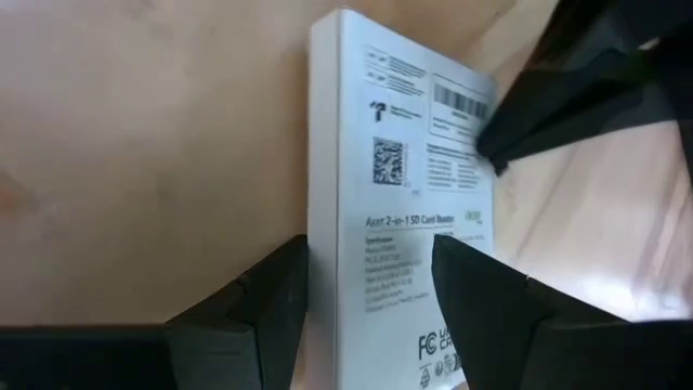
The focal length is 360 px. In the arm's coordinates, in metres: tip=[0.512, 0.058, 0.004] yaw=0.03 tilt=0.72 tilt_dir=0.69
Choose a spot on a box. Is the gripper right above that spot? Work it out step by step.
Box: pixel (391, 195)
Going straight down, the gripper lands at: (379, 251)
Offset right in the image ≈ 0.001 m
Offset up in the image ≈ 0.017 m
Image right, in the arm's axes = (cos(yaw), sin(yaw)) = (cos(0.03), sin(0.03)) = (1.000, 0.030)
Image up, in the arm's axes = (-sin(yaw), cos(yaw)) = (-0.030, 1.000)
Move = offset right · image right + offset up · image up = 0.001 · (1.000, 0.030) + 0.017 · (-0.030, 1.000) = (0.000, 0.017) m
Goal = tip + move = (0.512, 0.058) + (0.000, 0.017) = (0.512, 0.075) m
Length of the move = √(0.000² + 0.017²) = 0.017 m
Lined up (within 0.02 m)? 0.017 < 0.02, so yes
